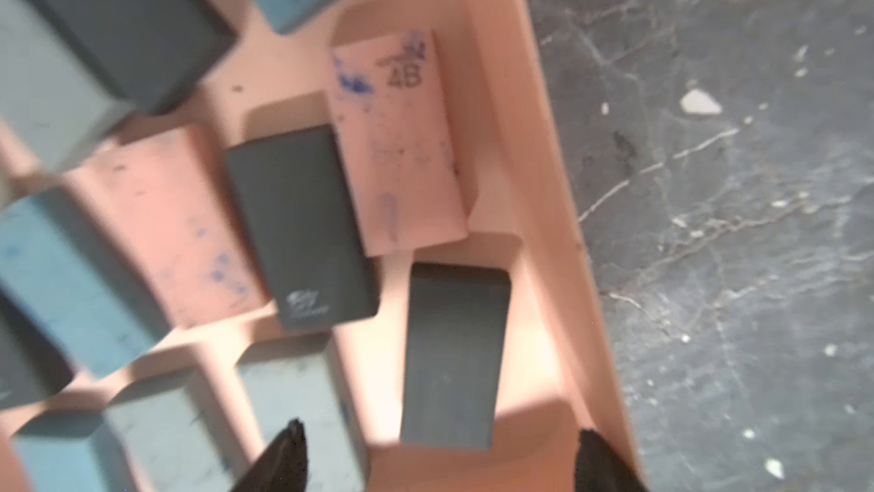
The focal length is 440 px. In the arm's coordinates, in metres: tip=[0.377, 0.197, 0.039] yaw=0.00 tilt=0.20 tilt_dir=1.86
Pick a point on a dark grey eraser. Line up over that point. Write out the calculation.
Dark grey eraser: at (452, 358)
Spot straight below the gripper: (455, 375)
Offset right in the picture ≈ -0.001 m
Offset up in the picture ≈ 0.005 m
Picture right, in the arm's axes = (cos(yaw), sin(yaw)) = (cos(0.00), sin(0.00)) = (1.000, 0.000)
Picture up, in the arm's axes = (-sin(yaw), cos(yaw)) = (0.000, 1.000)
Move = offset right × picture right + offset up × picture up = -0.001 × (1.000, 0.000) + 0.005 × (0.000, 1.000) = (-0.001, 0.005) m
Goal = tip + move = (0.377, 0.197) + (-0.001, 0.005) = (0.376, 0.202) m
Distance to move = √((-0.001)² + 0.005²) = 0.005 m
Lined up to begin with (within 0.02 m)? 0.005 < 0.02, so yes
